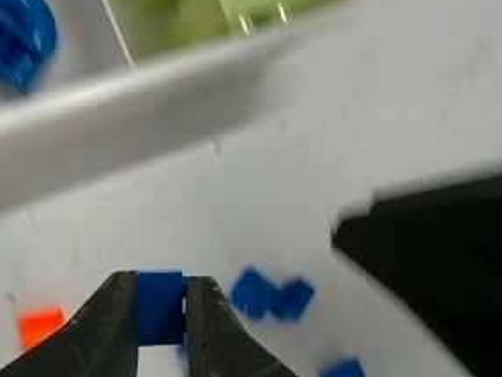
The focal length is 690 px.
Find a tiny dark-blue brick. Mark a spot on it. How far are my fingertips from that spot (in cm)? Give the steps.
Where the fingertips would meet: at (173, 290), depth: about 14.9 cm
Tiny dark-blue brick: at (158, 308), depth: about 13.0 cm
Forward = object depth - fingertip depth = 13.0 - 14.9 = -1.9 cm
Right of the fingertips: about -0.2 cm
Down from the fingertips: about 0.1 cm
Distance = sqrt(forward^2 + right^2 + down^2) = sqrt((-1.9)^2 + (-0.2)^2 + 0.1^2) = 1.9 cm
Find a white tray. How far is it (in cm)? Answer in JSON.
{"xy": [7, 169], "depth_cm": 26.5}
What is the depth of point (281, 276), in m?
0.29
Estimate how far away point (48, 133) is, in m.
0.27
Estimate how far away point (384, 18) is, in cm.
33.2
